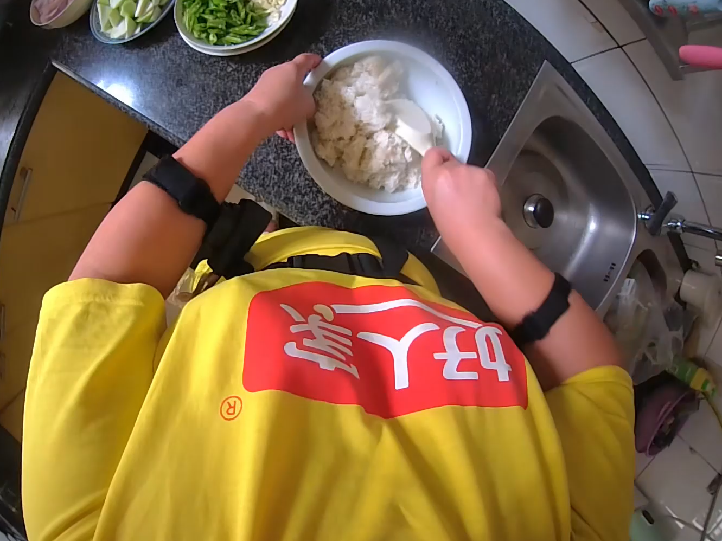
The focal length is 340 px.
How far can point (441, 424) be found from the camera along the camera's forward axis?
0.538 feet

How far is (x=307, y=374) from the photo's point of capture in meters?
0.167

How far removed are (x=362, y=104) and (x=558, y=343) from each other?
1.042 feet

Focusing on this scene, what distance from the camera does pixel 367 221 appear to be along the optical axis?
461 millimetres

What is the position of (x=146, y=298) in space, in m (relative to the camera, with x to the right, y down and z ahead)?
(-0.139, 0.021, 0.186)

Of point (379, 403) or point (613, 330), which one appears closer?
point (379, 403)

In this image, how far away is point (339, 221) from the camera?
17.99 inches

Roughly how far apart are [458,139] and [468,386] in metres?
0.320

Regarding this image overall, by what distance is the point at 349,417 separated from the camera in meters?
0.159

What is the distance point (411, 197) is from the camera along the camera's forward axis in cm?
41.2

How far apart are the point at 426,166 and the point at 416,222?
0.463ft

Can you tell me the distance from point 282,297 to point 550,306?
0.754ft

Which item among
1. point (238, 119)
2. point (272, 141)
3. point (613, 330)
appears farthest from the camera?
point (613, 330)

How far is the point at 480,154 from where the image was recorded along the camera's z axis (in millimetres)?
452

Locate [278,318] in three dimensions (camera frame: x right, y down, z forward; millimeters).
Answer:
(-46, 27, 185)

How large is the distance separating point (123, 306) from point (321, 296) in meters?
0.135

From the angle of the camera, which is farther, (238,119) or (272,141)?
(272,141)

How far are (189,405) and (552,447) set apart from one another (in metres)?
0.210

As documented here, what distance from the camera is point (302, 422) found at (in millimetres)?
150

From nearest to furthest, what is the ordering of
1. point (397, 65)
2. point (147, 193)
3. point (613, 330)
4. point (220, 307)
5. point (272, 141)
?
1. point (220, 307)
2. point (147, 193)
3. point (397, 65)
4. point (272, 141)
5. point (613, 330)

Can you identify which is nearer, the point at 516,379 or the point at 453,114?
the point at 516,379

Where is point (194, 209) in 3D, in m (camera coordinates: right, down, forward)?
(-0.125, -0.045, 0.228)

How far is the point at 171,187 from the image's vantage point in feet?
0.692
